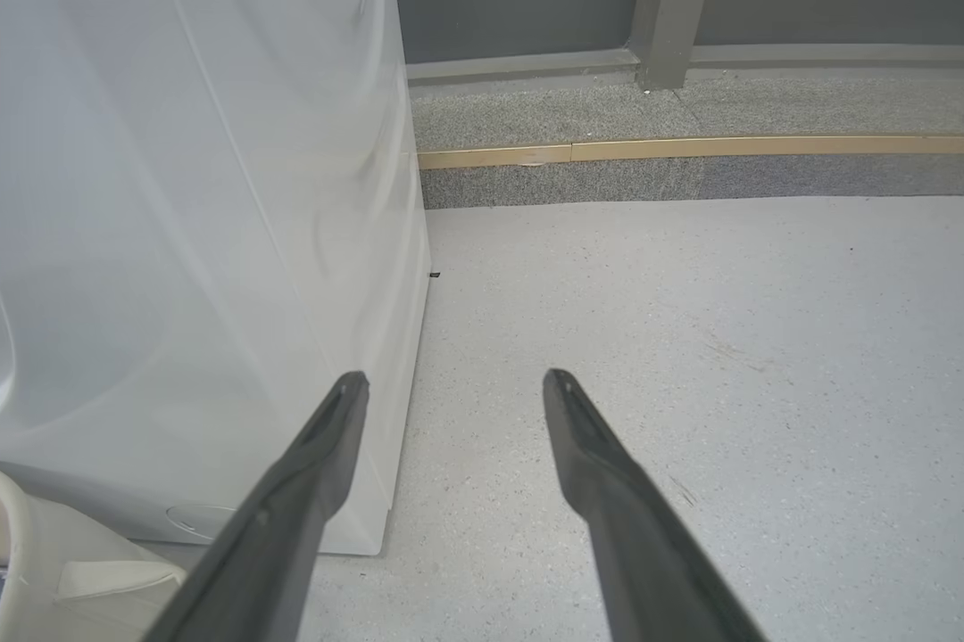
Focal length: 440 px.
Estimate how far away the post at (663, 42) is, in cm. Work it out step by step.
True span ~ 12.2 cm
Opposite edges: (630, 37), (692, 48)
Apparent span = sqrt((692 - 630)**2 + (48 - 37)**2) = 63 px
Distance from the camera = focal length * true span / apparent span = 440 * 12.2 / 63 = 85.2 cm
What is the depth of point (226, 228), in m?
0.173
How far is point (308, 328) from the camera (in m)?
0.246
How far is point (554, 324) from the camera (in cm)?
61.8
